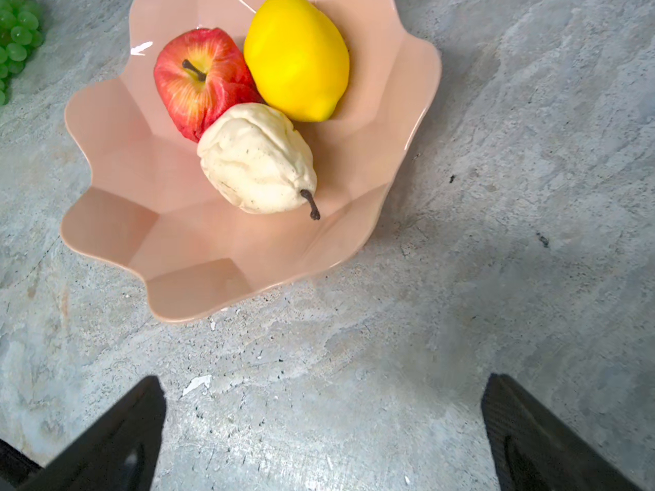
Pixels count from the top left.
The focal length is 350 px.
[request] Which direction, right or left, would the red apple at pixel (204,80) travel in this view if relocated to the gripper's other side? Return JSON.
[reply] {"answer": "right"}
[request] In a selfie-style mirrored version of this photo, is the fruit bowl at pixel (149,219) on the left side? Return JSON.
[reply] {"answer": "no"}
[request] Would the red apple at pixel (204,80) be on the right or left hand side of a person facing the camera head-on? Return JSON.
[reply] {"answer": "right"}
